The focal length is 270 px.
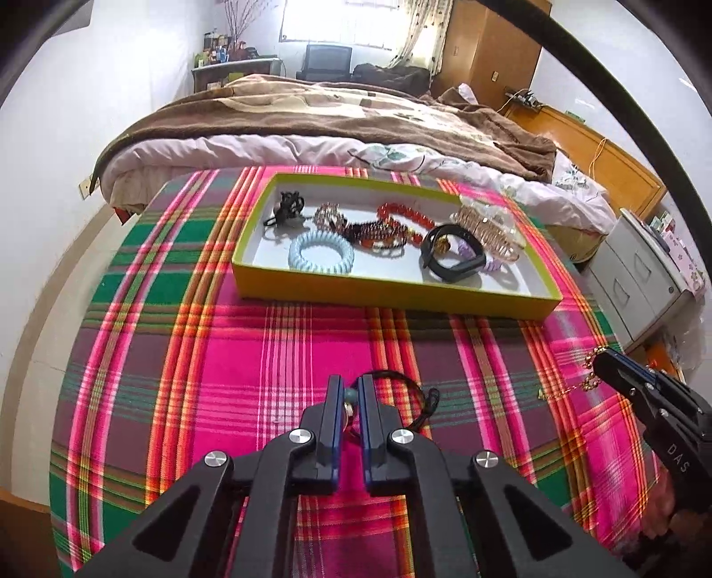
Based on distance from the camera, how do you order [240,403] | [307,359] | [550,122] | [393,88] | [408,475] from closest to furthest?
[408,475], [240,403], [307,359], [550,122], [393,88]

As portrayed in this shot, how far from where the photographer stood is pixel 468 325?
0.208 meters

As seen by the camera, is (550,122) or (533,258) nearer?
(533,258)

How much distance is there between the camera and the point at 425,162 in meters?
0.575

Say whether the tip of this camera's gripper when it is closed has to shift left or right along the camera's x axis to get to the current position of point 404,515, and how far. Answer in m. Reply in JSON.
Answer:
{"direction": "right", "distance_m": 0.029}

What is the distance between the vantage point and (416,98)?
147.7 cm

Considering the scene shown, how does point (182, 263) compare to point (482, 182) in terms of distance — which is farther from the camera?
point (482, 182)

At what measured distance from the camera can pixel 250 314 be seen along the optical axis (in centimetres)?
18.4

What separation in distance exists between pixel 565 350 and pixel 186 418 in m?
0.319

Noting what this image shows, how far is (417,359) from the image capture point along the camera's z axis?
0.182 m

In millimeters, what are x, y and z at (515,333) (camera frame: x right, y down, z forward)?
(142, 20, 210)

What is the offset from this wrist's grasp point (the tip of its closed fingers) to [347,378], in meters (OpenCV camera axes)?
(-0.003, 0.007, 0.037)

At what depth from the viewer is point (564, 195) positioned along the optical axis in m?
0.703

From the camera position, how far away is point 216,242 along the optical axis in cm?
22.5

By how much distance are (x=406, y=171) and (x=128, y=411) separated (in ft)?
2.171

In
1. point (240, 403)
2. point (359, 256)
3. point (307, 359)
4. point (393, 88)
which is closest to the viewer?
point (240, 403)

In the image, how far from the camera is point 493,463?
0.200 feet

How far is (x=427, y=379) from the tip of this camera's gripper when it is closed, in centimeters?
6.7

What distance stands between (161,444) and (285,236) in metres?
0.197

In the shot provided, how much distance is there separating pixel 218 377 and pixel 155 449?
0.065 meters

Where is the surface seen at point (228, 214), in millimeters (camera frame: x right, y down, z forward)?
(-131, -102, 253)

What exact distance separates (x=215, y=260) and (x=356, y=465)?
19.2 centimetres

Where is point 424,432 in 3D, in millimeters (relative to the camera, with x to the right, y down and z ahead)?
(43, 74, 150)

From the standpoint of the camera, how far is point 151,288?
18.3 centimetres

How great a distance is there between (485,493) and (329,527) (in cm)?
10.0

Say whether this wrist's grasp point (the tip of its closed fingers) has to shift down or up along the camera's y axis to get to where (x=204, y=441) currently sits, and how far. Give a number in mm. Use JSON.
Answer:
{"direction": "down", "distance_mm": 40}

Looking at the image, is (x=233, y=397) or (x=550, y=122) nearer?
(x=233, y=397)
